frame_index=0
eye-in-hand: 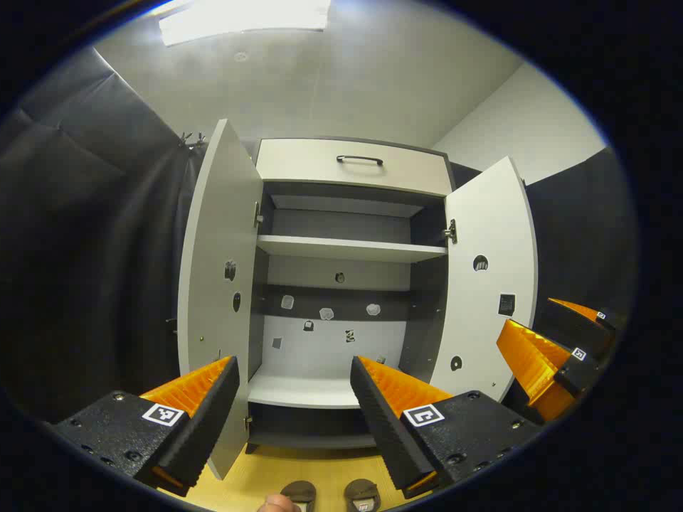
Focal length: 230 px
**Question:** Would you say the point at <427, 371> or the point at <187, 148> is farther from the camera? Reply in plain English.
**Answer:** The point at <187, 148> is deeper.

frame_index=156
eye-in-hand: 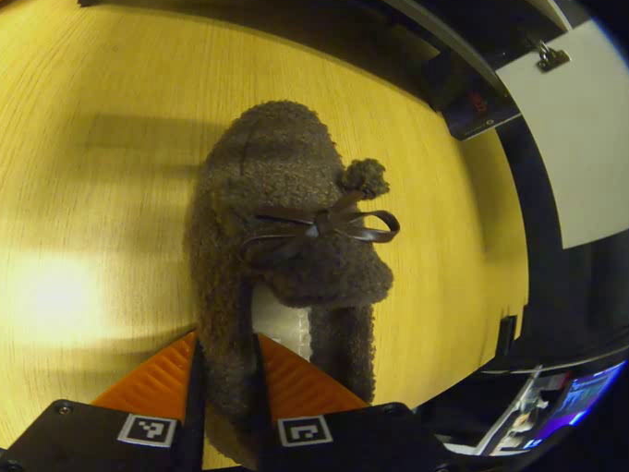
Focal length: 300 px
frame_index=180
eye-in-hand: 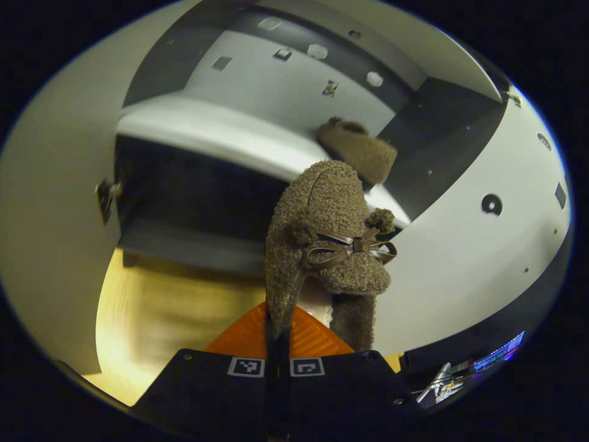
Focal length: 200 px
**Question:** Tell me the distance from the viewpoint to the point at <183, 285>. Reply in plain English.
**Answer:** The camera is 298 mm from the point at <183, 285>.

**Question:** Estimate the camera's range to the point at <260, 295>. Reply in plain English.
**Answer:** 371 mm, roughly.

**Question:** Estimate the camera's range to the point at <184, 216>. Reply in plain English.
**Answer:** Looks like 268 mm.

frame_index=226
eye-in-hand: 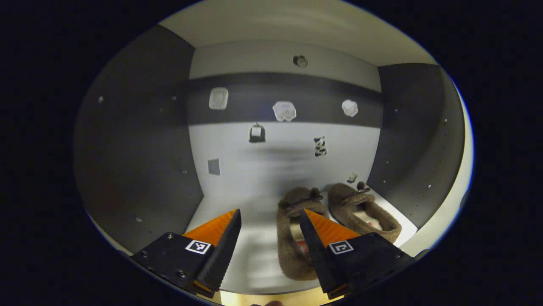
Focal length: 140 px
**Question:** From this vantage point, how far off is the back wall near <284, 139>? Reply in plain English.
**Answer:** Its depth is about 282 mm.

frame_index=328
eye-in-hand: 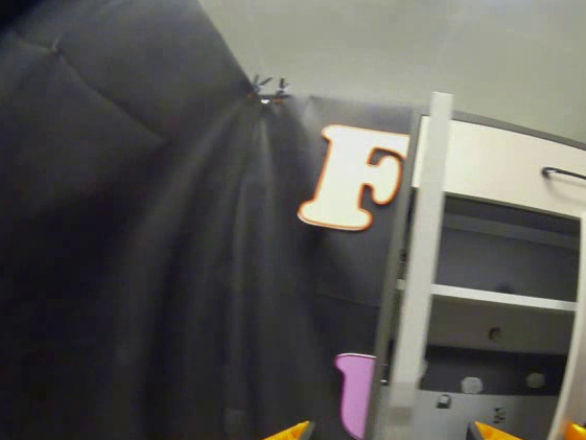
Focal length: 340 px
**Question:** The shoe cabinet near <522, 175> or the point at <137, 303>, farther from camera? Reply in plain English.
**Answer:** The point at <137, 303>, it's more distant.

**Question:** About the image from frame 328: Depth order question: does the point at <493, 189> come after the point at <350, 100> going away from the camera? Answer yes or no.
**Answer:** No.

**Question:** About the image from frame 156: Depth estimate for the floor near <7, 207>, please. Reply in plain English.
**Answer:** 94 mm.

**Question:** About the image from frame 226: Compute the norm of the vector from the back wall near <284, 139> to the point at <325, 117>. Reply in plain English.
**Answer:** Looks like 108 mm.

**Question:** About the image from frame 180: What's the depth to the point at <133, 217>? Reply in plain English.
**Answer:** 223 mm or so.

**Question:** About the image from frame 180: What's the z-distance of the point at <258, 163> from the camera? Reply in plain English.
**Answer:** It's 201 mm away.

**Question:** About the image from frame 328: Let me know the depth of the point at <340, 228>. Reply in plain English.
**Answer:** Around 758 mm.

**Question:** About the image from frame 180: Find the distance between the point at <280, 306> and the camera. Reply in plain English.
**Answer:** Close to 109 mm.

